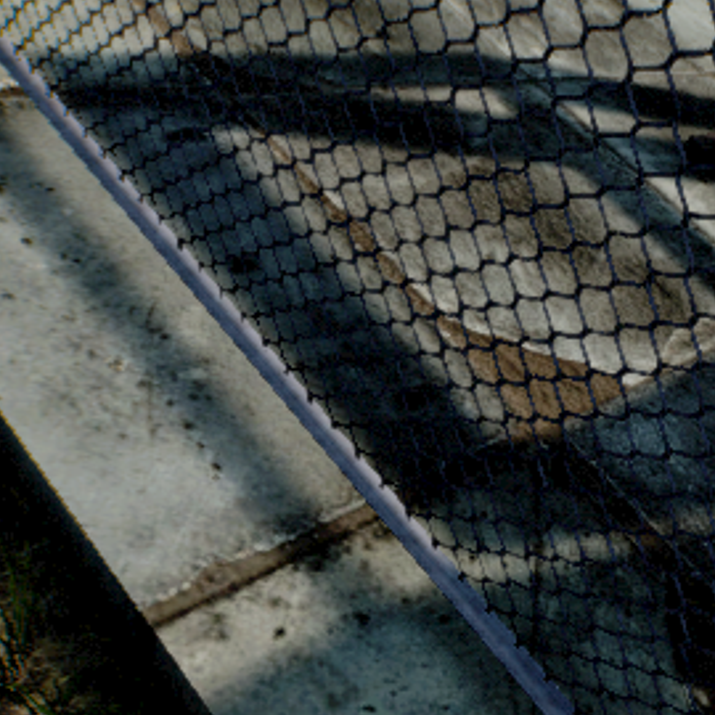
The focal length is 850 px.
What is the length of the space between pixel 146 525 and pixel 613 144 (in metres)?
3.48

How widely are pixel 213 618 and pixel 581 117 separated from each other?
3.68 m

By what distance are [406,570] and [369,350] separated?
85 centimetres

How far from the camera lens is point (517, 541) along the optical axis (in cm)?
243

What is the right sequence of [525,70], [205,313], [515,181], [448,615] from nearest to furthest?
1. [448,615]
2. [205,313]
3. [515,181]
4. [525,70]

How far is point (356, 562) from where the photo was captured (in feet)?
7.37

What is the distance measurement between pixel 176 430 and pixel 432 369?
879 millimetres

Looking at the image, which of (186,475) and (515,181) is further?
(515,181)

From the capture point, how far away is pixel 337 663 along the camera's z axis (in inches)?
79.7

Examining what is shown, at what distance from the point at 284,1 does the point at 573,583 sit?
11.1 ft

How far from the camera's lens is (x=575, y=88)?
501cm

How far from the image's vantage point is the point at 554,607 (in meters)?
2.29

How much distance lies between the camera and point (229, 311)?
2.54 m

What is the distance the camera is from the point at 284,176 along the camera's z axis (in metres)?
3.47

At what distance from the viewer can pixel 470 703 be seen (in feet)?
6.62

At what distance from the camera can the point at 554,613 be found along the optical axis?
7.45 ft

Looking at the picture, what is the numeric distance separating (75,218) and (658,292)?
2303mm

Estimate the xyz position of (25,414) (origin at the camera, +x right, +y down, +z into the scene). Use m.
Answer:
(-0.80, 0.16, 2.35)

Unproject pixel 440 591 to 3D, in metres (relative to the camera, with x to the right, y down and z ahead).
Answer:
(0.23, 0.64, 2.24)

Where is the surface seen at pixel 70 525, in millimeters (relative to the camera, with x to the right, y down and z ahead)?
(-672, 422, 2214)

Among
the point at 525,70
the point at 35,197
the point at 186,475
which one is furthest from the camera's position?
the point at 525,70

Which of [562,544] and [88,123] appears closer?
[562,544]

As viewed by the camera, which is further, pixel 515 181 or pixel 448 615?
pixel 515 181
